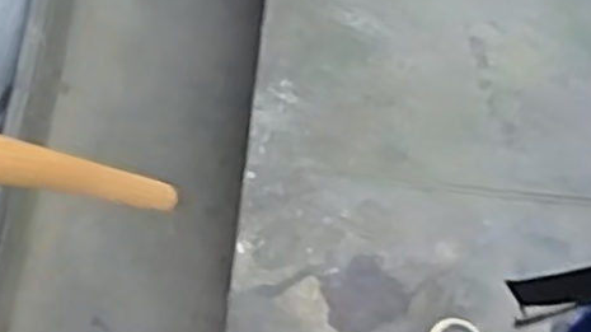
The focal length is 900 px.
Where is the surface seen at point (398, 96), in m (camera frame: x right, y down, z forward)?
(0.193, -0.132, 1.701)

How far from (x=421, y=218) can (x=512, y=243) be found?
0.538 feet

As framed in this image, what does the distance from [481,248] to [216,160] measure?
0.896m

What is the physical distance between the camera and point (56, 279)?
202.8 cm

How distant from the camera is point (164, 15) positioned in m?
2.414

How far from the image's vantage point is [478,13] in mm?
1732

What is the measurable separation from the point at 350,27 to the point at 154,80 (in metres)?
0.763

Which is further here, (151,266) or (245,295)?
(151,266)

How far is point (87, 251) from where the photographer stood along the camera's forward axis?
6.729 feet

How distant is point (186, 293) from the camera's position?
2.146m

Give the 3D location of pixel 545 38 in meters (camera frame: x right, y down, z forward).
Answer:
(0.473, -0.241, 1.717)

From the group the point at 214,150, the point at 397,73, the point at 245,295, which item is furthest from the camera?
the point at 214,150

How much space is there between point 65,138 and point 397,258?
974 millimetres

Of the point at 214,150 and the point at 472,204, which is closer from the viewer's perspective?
the point at 472,204

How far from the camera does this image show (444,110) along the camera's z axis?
169.1 centimetres

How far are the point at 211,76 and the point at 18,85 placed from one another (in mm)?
569

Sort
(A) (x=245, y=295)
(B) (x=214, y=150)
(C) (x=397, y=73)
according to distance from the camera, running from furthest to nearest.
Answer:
(B) (x=214, y=150)
(C) (x=397, y=73)
(A) (x=245, y=295)

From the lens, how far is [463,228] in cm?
160.9

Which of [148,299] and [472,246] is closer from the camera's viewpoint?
[472,246]

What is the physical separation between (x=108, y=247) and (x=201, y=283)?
241 mm

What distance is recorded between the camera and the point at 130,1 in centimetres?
237.8

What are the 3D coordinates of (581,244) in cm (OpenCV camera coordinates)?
(49.8, 13.7, 159.4)

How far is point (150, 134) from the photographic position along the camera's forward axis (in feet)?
7.448
